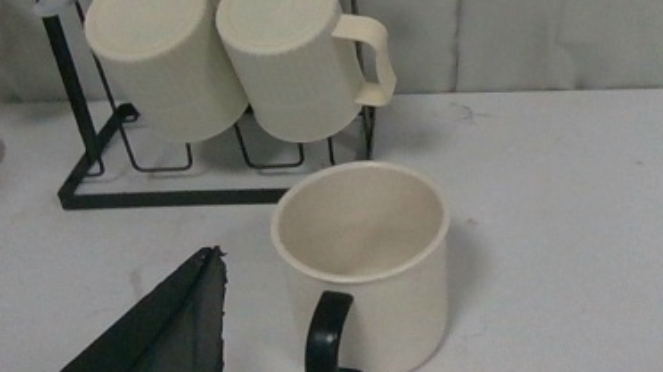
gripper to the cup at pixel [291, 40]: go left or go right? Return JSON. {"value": "left"}
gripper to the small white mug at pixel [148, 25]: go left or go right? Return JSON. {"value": "left"}
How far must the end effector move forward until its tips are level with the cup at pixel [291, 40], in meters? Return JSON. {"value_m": 0.300}
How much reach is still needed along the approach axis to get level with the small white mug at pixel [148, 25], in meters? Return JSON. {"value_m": 0.309}
